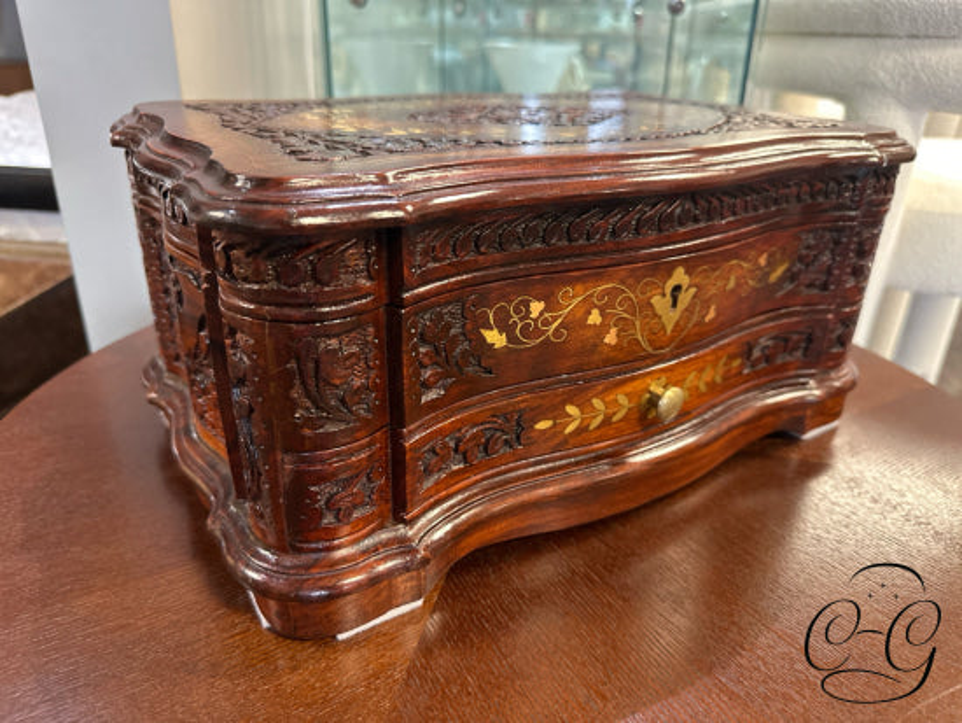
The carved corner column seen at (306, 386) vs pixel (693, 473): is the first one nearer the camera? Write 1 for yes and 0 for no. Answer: 1
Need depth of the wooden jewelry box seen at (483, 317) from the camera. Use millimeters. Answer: 436 millimeters
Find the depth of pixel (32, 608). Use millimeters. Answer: 445 millimeters
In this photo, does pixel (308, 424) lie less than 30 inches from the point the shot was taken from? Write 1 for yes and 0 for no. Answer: 1
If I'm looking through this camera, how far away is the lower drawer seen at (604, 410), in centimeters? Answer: 49.8 centimeters
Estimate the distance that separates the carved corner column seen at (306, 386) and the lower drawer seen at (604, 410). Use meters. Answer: 0.166 meters
